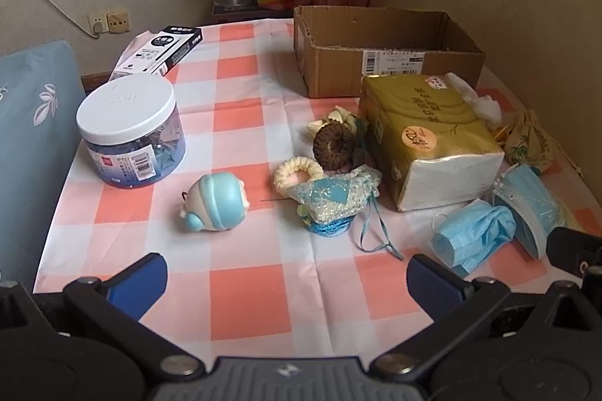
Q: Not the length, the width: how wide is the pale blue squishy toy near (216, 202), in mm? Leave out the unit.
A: 51
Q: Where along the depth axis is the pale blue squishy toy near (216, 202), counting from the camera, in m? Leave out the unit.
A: 0.270
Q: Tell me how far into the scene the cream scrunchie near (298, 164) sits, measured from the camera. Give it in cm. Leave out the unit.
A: 33.4
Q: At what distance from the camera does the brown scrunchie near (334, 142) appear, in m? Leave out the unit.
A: 0.351
